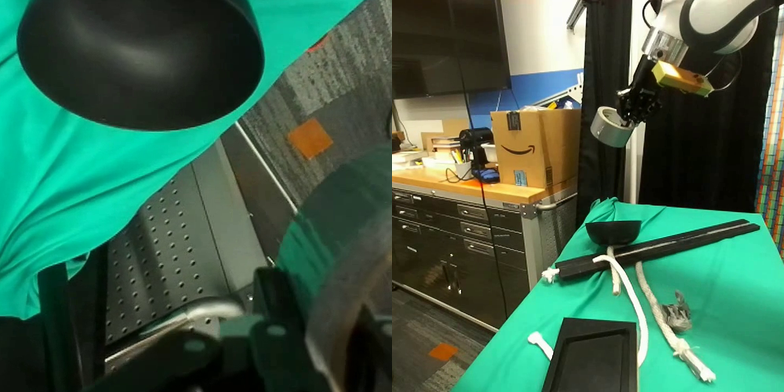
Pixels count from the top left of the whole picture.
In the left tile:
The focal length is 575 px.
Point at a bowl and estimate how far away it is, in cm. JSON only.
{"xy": [144, 48], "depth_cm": 43.9}
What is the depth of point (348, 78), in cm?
169.8
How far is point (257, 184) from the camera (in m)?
1.743
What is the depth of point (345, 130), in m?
1.825
